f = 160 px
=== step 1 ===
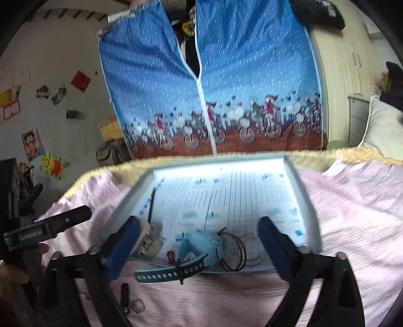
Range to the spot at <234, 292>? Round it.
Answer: 0.14 metres.
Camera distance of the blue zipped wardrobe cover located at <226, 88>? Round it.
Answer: 0.78 metres.
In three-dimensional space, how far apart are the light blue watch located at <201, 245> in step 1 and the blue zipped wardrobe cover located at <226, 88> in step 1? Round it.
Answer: 0.86 metres.
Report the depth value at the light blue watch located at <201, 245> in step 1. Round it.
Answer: 0.17 metres.
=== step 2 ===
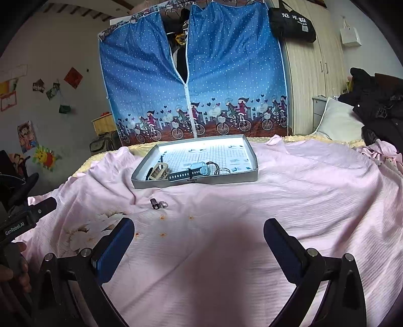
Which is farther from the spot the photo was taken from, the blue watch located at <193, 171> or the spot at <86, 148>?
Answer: The spot at <86, 148>.
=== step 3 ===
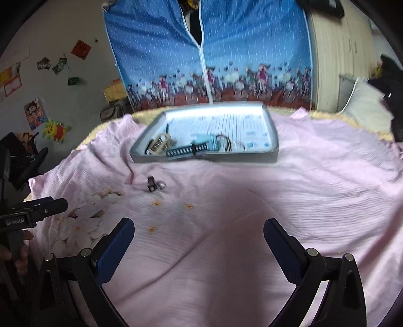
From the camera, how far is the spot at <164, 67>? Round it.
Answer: 0.93 metres.
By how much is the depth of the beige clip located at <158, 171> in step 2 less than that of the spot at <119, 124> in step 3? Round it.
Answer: 0.10 metres.
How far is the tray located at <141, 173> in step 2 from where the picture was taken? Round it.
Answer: 0.48 metres.
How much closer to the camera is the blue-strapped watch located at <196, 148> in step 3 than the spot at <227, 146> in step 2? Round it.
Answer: 0.27 metres.
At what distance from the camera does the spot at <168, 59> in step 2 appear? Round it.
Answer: 0.94 metres.
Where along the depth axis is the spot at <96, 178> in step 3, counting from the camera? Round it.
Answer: 0.33 metres.
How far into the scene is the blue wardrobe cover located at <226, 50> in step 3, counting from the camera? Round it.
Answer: 0.75 metres.
